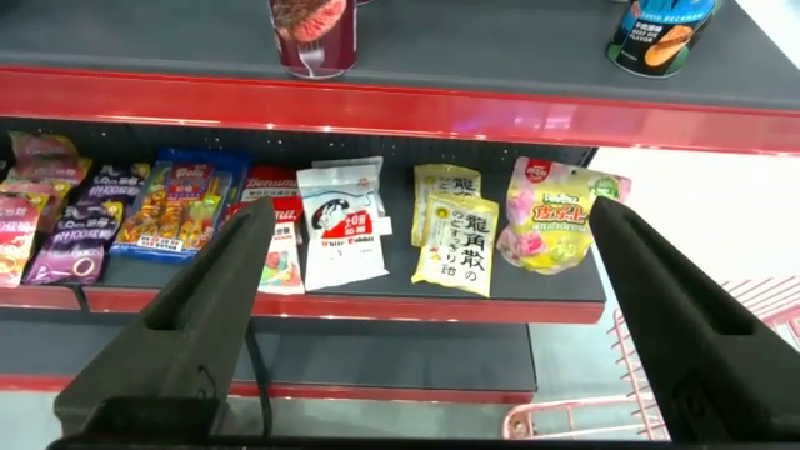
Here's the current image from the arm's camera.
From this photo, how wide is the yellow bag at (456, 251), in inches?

Something like 4.9 inches.

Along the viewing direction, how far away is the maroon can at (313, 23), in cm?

Approximately 28.7 centimetres.

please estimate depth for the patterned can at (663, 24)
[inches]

Approximately 12.7 inches.

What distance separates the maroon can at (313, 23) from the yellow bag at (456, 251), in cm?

About 48.8 centimetres, straight-line.

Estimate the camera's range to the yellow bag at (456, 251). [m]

It's about 0.709 metres away.

